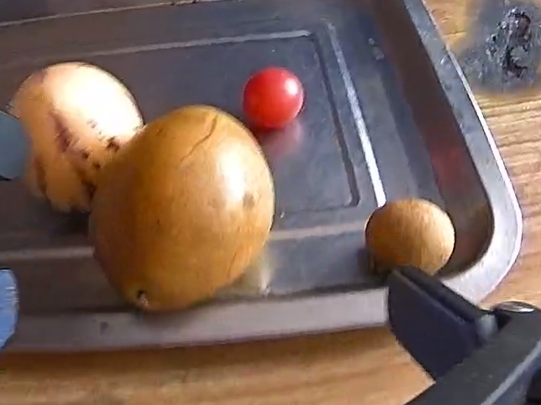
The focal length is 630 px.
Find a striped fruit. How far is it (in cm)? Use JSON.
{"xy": [73, 131], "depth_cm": 20.3}
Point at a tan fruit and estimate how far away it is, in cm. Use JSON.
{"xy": [185, 205], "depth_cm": 17.6}
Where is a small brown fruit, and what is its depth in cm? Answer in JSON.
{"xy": [410, 235], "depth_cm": 18.9}
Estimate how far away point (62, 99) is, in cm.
20.7
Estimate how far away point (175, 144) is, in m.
0.186
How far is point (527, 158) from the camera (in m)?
0.227
